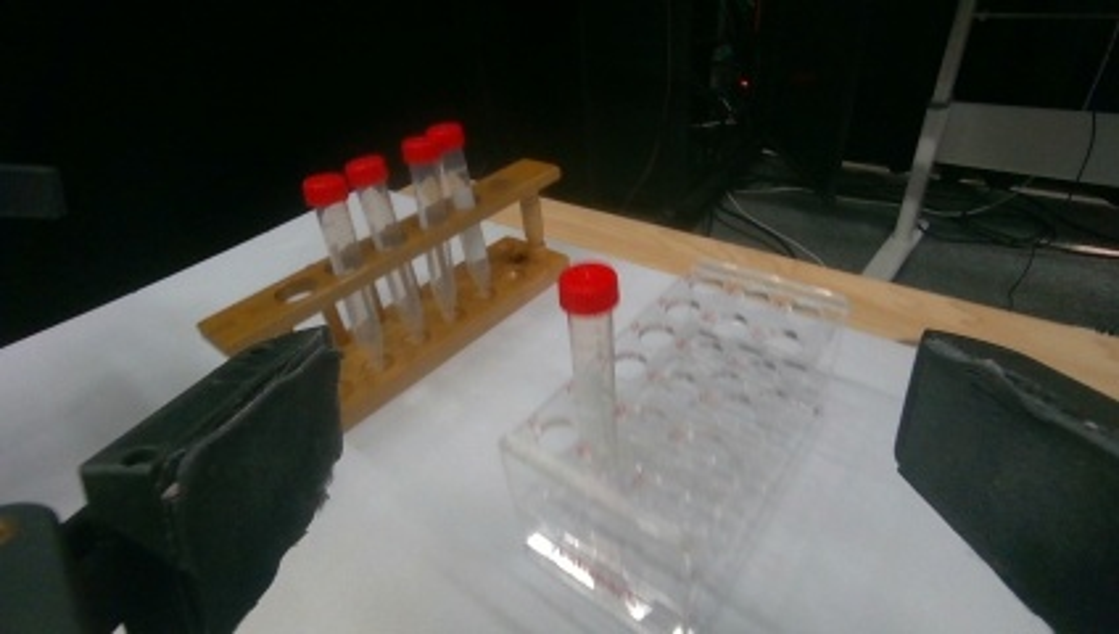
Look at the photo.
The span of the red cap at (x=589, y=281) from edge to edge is 2 cm.
